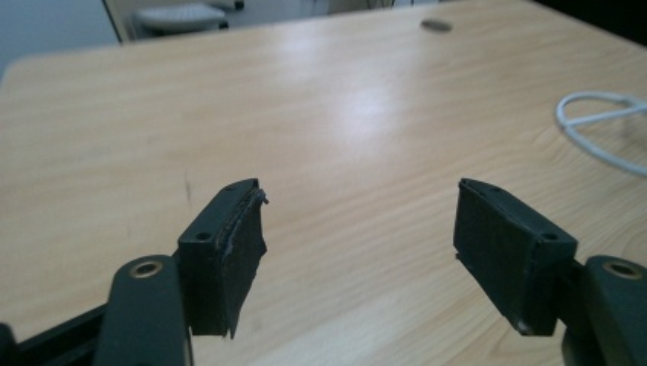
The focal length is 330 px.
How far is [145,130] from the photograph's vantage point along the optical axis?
30.2 centimetres

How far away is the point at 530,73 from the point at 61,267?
510mm

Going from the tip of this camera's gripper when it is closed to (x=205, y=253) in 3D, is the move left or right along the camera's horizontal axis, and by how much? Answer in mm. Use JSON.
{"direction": "left", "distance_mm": 34}

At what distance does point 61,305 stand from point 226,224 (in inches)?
7.28

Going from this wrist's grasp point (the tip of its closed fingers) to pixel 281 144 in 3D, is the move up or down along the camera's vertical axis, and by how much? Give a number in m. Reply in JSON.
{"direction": "up", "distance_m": 0.042}

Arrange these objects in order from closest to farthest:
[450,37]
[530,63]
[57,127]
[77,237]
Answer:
[77,237]
[57,127]
[530,63]
[450,37]

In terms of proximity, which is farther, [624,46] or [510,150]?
[624,46]

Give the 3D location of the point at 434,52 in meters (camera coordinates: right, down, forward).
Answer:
(0.148, -0.175, 0.442)

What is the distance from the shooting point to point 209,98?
0.34 m

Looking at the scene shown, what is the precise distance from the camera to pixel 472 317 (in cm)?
19.6

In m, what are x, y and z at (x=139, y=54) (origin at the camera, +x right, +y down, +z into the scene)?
(-0.224, -0.157, 0.400)

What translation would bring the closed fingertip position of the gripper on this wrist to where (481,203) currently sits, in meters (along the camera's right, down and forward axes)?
(0.032, -0.002, -0.027)

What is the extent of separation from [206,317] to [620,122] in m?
0.45

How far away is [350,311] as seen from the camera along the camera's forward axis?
0.642 ft

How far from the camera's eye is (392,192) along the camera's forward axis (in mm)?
263

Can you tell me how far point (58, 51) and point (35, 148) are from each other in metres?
1.16

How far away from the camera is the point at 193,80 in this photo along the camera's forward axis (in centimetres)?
36.4

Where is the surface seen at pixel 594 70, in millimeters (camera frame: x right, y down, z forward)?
(351, -146, 426)

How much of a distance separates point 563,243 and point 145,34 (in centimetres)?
199.0

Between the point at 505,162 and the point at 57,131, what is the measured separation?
40.4 cm

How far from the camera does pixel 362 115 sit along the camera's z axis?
33.3 cm

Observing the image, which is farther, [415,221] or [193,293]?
[415,221]

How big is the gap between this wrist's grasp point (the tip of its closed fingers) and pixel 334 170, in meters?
0.17

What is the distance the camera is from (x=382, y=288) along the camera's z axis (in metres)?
0.21

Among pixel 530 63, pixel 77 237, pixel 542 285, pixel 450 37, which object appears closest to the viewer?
pixel 542 285

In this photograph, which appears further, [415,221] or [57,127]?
[57,127]

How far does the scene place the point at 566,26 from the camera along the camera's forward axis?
53.1cm
